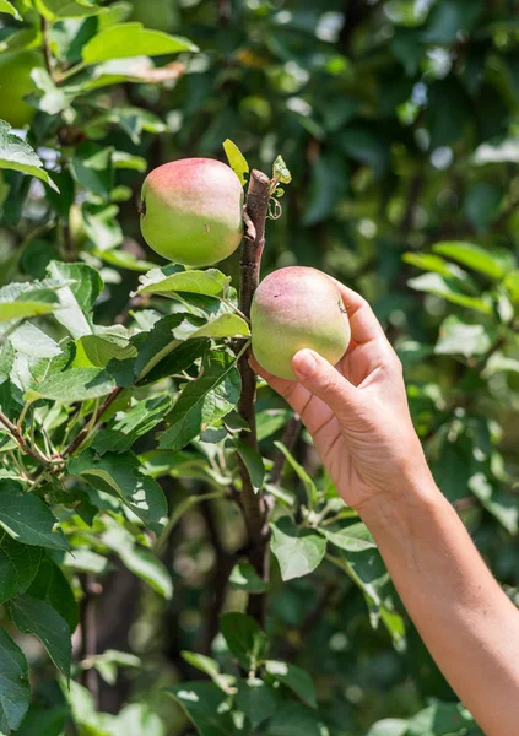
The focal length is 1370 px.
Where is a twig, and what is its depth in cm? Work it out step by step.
Position in the image: (249, 387)
Endpoints: (253, 169), (260, 622)
Apparent size = √((260 - 253)² + (622 - 169)²) = 453 px
Physical size ≈ 29.0 cm
Distance from the camera = focal length × physical size / apparent size = 1370 × 29.0 / 453 = 87.7 cm
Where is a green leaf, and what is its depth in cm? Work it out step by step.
Position in the image: (133, 43)
Endpoints: (84, 47), (193, 43)
Apparent size = √((193 - 84)² + (47 - 43)²) = 109 px
Physical size ≈ 8.4 cm
Distance from the camera = focal length × physical size / apparent size = 1370 × 8.4 / 109 = 105.6 cm
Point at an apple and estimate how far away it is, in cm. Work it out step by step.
Position in the image: (297, 319)
Endpoints: (265, 369), (325, 275)
Apparent size = √((325 - 265)² + (369 - 275)²) = 112 px
Physical size ≈ 6.6 cm
Distance from the camera = focal length × physical size / apparent size = 1370 × 6.6 / 112 = 80.7 cm
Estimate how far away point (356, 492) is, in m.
0.929
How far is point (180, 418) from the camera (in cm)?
83.5
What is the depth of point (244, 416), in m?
0.898
